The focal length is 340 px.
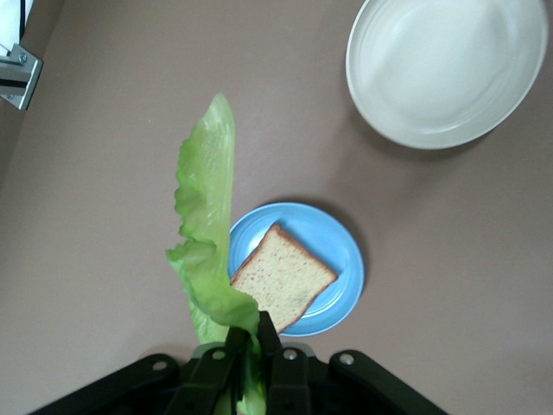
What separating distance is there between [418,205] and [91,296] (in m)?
0.54

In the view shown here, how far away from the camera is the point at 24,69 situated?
1.530ft

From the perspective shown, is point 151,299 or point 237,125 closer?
point 237,125

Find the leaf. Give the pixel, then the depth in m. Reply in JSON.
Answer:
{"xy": [208, 234], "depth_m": 0.150}

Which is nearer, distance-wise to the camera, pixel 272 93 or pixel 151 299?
pixel 272 93

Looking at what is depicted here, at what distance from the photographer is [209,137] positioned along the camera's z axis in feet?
0.52

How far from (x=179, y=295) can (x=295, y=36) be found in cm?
40.9

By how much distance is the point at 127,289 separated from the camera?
546 mm

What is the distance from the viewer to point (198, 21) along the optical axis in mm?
419

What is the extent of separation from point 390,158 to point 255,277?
23.4 centimetres

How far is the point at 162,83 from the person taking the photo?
1.471 ft

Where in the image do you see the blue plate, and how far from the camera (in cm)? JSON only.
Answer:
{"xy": [339, 260], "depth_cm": 45.0}

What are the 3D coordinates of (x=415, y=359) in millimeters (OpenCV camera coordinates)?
(198, 218, 481)

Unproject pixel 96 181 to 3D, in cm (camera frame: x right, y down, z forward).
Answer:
(-27.8, -4.1, 50.6)

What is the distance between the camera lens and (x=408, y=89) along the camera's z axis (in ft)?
1.27

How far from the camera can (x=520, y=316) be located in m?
0.44

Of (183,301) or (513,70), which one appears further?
(183,301)

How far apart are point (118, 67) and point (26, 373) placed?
0.61 m

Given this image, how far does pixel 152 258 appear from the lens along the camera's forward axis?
522mm
